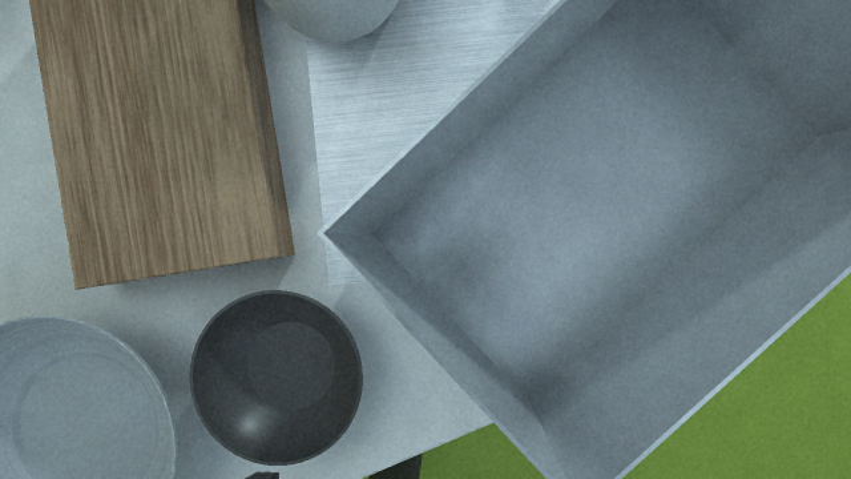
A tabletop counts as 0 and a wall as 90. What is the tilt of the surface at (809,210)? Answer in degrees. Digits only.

90

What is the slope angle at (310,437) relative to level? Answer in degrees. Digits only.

54

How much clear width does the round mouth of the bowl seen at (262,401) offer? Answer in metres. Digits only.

0.094

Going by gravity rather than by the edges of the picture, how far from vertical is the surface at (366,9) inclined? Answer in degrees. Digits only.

3

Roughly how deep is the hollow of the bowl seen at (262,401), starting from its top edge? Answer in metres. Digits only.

0.028

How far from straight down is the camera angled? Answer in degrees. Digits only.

3

